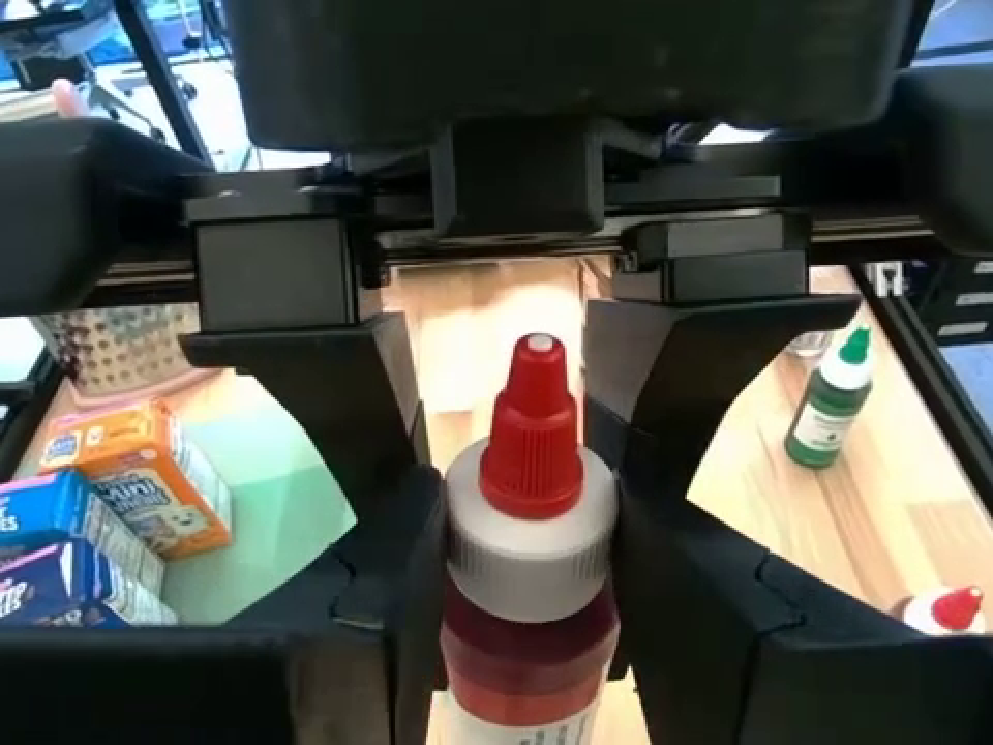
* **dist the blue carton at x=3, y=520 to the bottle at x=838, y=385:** 48.0 cm
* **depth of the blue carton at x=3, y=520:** 35.8 cm
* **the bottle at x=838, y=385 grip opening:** 3.3 cm
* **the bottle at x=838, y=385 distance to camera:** 39.8 cm
